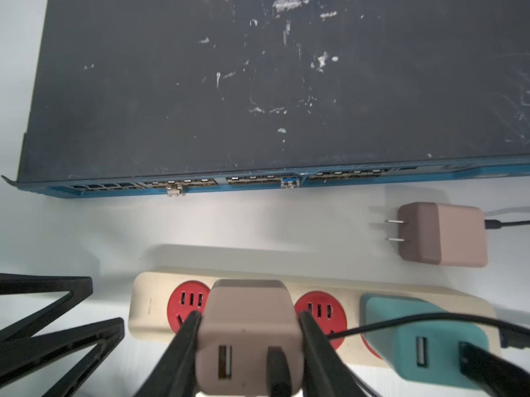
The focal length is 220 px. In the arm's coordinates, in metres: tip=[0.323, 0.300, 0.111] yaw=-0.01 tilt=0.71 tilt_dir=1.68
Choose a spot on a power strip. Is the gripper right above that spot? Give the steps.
Power strip: at (155, 284)
Going straight down, the gripper lands at: (250, 322)
Gap right in the image ≈ -0.078 m
Gap up in the image ≈ 0.005 m
Image right, in the arm's axes = (cos(yaw), sin(yaw)) = (cos(-0.01), sin(-0.01)) = (1.000, -0.010)
Image up, in the arm's axes = (-sin(yaw), cos(yaw)) = (0.010, 1.000)
Move = gap right × image right + gap up × image up = -0.078 × (1.000, -0.010) + 0.005 × (0.010, 1.000) = (-0.078, 0.006) m
New position = tip + move = (0.323, 0.300) + (-0.078, 0.006) = (0.245, 0.306) m
Distance to move = √((-0.078)² + 0.006²) = 0.078 m
Lined up (within 0.02 m)? 0.078 ≥ 0.02, so no
